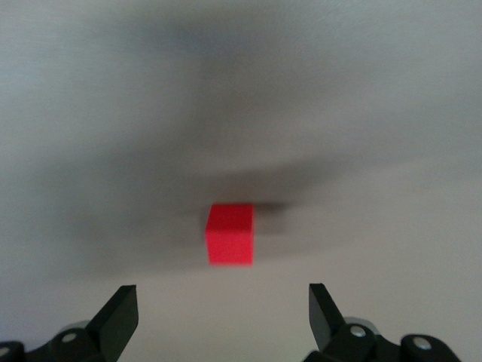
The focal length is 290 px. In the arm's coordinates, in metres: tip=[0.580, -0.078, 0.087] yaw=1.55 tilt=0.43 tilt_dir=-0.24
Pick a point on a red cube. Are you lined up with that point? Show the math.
Red cube: pixel (230, 233)
Going straight down, the gripper lands at: (239, 194)
Error right in the picture ≈ -0.004 m
Error up in the picture ≈ -0.012 m
Picture right, in the arm's axes = (cos(yaw), sin(yaw)) = (cos(1.55), sin(1.55)) = (0.021, 1.000)
Picture up, in the arm's axes = (-sin(yaw), cos(yaw)) = (-1.000, 0.021)
Move = error right × picture right + error up × picture up = -0.004 × (0.021, 1.000) + (-0.012) × (-1.000, 0.021) = (0.012, -0.004) m
New position = tip + move = (0.580, -0.078) + (0.012, -0.004) = (0.592, -0.082) m
Length of the move = √(0.012² + (-0.004)²) = 0.013 m
Lined up (within 0.02 m)? 0.013 < 0.02, so yes
